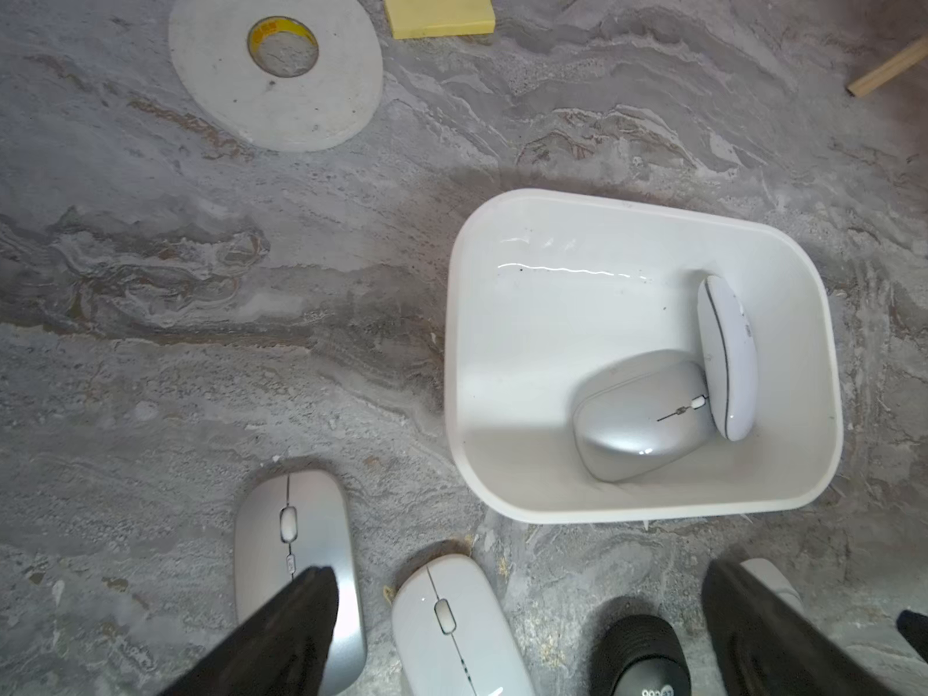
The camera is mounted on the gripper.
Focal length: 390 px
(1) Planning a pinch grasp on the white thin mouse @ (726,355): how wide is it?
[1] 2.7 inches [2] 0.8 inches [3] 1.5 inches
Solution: [3] 1.5 inches
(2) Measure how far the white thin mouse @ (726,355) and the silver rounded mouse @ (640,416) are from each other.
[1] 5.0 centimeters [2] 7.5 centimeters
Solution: [2] 7.5 centimeters
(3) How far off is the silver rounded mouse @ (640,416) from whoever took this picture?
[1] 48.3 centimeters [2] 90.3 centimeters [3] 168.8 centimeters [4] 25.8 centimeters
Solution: [4] 25.8 centimeters
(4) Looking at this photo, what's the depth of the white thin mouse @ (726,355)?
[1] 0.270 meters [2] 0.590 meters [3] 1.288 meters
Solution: [1] 0.270 meters
